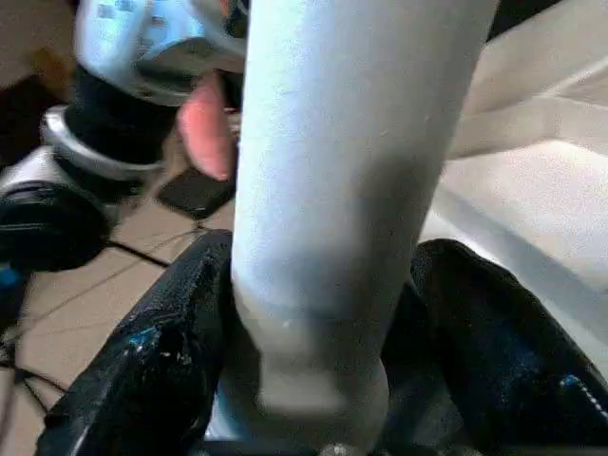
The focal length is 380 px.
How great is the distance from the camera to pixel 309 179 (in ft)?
0.215

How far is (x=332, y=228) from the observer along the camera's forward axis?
69 mm

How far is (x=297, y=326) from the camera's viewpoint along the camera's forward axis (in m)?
0.078

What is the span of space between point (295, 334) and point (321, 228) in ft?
0.083

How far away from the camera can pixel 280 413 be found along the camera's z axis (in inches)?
3.40

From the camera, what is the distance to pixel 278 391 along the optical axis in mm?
85

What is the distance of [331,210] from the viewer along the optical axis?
6.7 cm

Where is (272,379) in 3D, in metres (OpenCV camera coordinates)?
(-0.007, 0.034, 0.085)

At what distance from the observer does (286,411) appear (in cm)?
8.6

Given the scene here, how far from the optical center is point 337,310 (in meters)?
0.077

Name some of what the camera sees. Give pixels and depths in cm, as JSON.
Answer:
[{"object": "leg", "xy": [351, 171], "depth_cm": 6.4}]

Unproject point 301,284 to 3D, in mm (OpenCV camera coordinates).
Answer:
(0, 11, 74)
